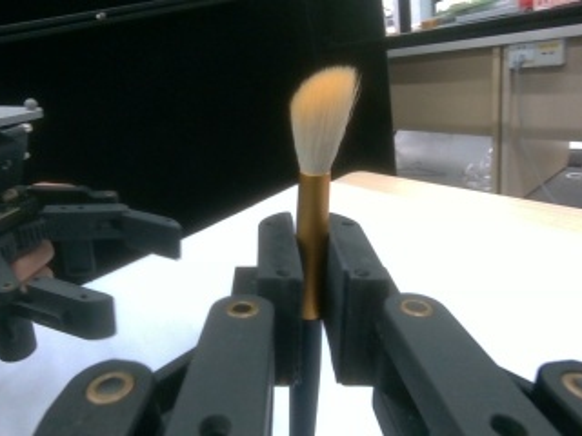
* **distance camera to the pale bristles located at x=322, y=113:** 8.3 cm
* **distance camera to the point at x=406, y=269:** 38.1 cm
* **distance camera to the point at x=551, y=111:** 145.4 cm
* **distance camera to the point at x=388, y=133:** 144.3 cm
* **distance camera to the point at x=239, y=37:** 130.0 cm
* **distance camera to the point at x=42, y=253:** 24.8 cm
